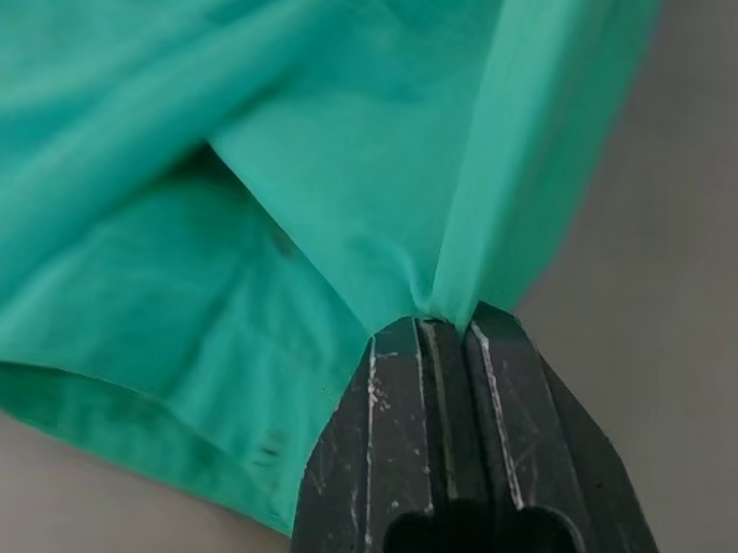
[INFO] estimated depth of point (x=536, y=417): 6.3 centimeters
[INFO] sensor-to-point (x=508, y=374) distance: 6.8 centimeters
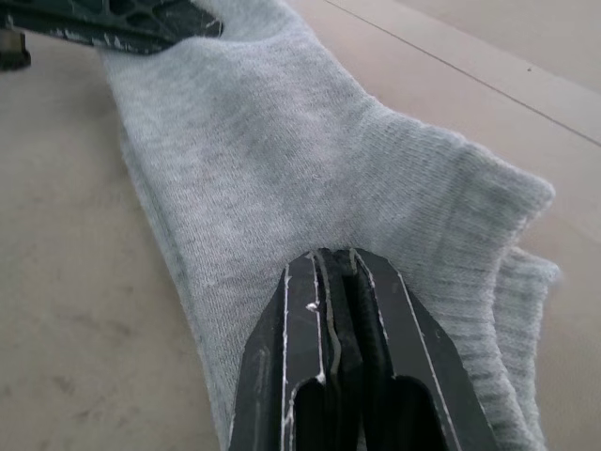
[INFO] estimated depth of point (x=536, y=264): 9.0 centimeters
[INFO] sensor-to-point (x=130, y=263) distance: 11.0 centimeters
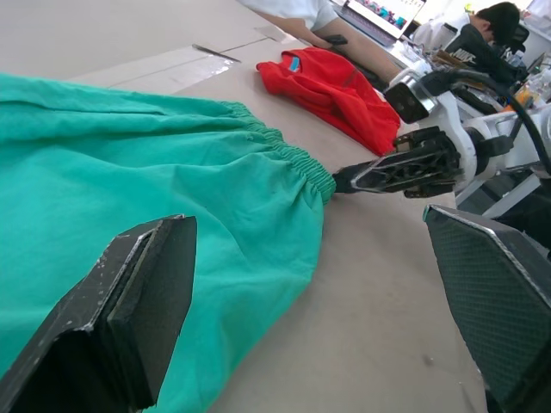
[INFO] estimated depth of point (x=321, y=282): 25.2 centimeters
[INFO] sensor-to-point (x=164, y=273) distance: 7.2 centimeters
